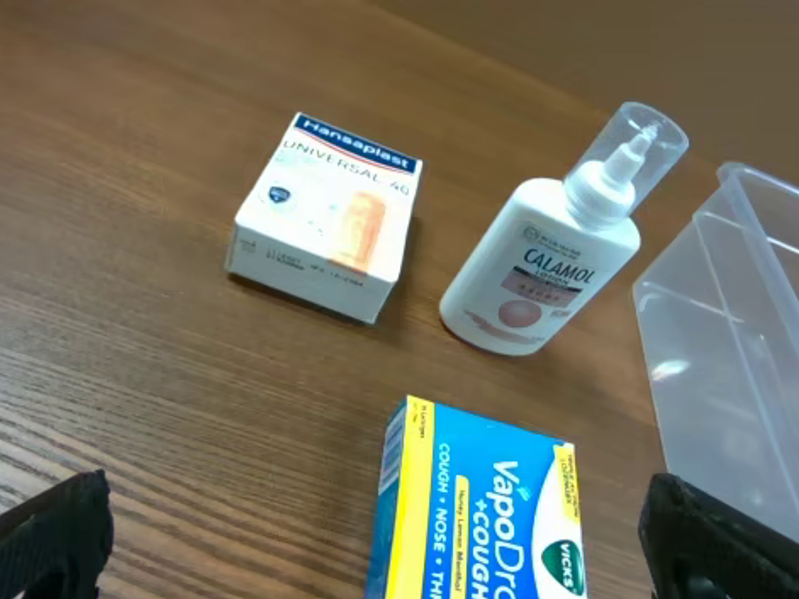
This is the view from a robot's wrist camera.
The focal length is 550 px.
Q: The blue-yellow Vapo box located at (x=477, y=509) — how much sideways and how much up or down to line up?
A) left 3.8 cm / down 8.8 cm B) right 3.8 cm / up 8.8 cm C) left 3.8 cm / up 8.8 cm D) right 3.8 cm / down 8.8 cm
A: D
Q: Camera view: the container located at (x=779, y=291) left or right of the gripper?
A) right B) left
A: A
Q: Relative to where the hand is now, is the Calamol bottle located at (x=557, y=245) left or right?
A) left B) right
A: B
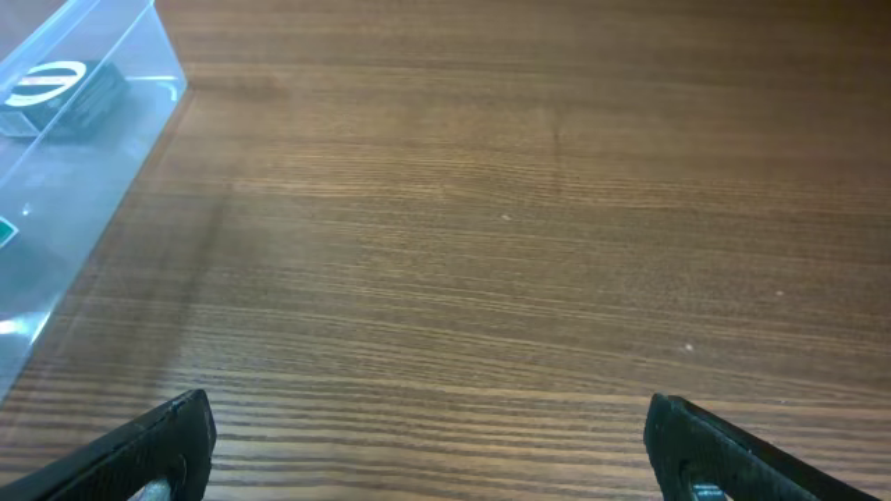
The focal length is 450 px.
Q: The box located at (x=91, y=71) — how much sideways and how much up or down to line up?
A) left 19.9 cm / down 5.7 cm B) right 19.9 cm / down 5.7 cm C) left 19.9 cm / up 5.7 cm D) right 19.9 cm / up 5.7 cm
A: C
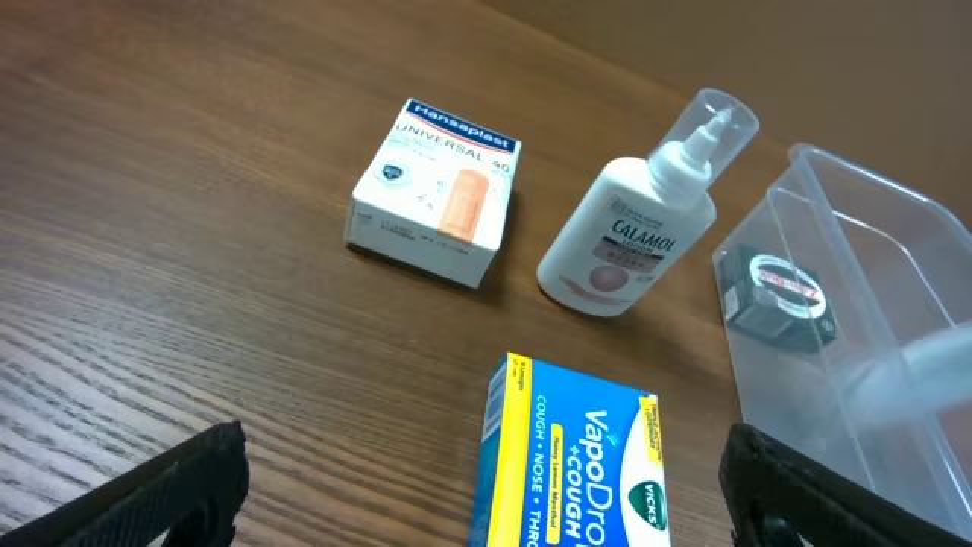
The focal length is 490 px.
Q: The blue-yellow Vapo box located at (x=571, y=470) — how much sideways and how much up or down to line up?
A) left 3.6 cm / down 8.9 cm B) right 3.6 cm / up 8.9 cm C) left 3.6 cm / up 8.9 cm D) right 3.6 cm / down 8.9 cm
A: D
